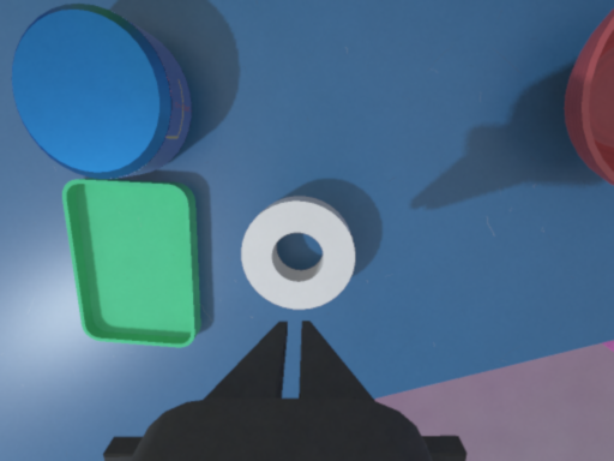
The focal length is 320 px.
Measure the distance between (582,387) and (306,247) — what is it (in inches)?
25.90

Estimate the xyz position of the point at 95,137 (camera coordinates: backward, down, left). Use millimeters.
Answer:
(-170, -49, 111)

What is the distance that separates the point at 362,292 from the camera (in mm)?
222

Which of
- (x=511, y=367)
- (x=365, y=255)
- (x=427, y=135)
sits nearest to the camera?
(x=427, y=135)

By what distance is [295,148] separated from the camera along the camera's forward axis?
0.656ft

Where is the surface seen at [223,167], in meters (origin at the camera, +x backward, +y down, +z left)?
(-0.206, -0.040, 0.053)

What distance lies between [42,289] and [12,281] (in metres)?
0.022

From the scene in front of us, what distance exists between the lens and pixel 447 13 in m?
0.177

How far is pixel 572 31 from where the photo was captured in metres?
0.176

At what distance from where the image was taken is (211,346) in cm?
24.0

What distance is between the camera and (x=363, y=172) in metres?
0.201

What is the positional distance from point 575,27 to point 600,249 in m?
0.131

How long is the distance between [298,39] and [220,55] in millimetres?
46

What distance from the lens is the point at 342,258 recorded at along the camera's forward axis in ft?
0.644

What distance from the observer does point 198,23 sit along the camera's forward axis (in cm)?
18.5

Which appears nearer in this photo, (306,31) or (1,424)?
(306,31)

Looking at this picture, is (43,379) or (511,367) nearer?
(43,379)
